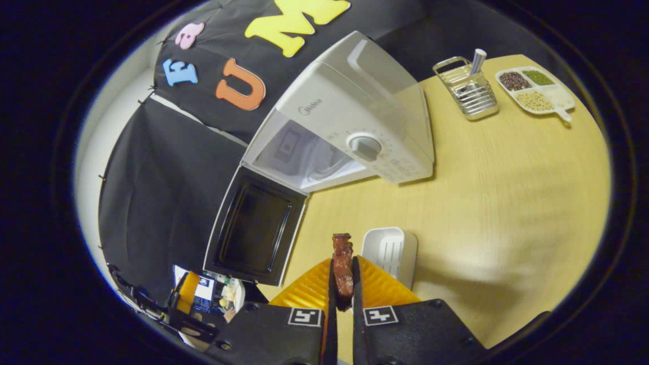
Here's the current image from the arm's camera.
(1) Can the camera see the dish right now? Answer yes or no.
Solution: Yes.
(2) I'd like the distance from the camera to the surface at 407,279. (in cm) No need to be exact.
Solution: 18 cm.
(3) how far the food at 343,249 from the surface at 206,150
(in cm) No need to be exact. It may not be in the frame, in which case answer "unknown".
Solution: 114 cm.
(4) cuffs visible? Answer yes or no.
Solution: No.
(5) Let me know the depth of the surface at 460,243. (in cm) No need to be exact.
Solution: 17 cm.
